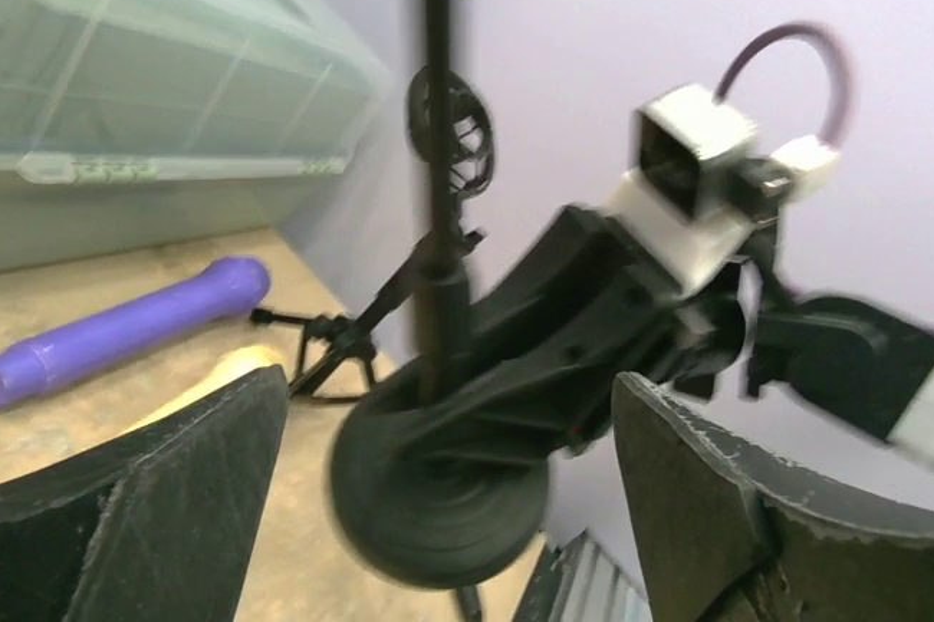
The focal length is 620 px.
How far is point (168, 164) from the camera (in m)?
0.400
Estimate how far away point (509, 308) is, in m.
0.262
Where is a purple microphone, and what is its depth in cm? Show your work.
Location: (86, 345)
Opposite edges: (111, 308), (130, 355)
Span in pixels = √((130 - 111)² + (355 - 308)²) = 51 px
Real span ≈ 3.1 cm
Depth = focal length · real span / span in pixels = 620 · 3.1 / 51 = 37.7 cm
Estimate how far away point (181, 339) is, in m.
0.455
